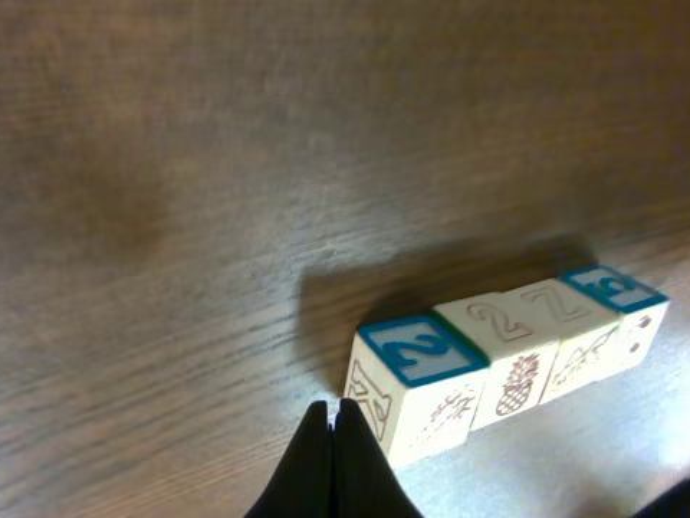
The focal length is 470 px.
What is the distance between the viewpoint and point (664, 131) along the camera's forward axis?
0.591ft

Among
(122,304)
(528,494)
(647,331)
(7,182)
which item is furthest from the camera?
(528,494)

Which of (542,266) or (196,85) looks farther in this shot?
(542,266)

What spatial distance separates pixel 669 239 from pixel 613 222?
0.174 feet

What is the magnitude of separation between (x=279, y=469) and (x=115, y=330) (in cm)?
6.2

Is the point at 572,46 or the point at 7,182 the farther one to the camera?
the point at 572,46

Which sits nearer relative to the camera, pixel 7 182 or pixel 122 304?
pixel 7 182

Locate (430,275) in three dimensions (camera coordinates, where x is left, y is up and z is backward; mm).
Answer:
(-28, -5, -151)

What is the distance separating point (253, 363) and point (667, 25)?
17.1cm

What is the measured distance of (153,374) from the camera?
118 mm

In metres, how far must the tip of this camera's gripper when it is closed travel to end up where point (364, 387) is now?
0.048

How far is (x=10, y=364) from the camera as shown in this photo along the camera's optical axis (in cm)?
9.9

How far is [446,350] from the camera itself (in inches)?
5.47

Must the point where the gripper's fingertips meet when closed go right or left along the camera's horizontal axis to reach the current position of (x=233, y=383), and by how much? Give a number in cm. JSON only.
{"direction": "left", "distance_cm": 2.9}

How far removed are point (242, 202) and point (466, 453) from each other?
17.1 centimetres

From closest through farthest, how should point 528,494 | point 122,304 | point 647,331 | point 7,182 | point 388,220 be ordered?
point 7,182, point 122,304, point 388,220, point 647,331, point 528,494

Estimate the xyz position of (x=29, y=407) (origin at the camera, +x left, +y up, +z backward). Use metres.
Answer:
(0.073, -0.034, -0.106)

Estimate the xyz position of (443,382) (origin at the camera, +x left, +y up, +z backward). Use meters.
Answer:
(-0.027, -0.034, -0.128)

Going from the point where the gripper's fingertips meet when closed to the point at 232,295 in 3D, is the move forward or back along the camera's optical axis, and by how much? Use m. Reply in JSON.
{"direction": "forward", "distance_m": 0.024}

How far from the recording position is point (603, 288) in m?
0.178

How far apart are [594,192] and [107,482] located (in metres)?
0.186

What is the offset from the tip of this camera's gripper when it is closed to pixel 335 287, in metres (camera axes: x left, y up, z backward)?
(0.000, 0.026, -0.039)

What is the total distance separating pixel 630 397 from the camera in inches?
11.38

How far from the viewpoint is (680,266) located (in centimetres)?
24.0

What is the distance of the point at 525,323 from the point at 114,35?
138 millimetres

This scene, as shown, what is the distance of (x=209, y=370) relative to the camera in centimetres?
12.6

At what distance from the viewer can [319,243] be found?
0.410ft
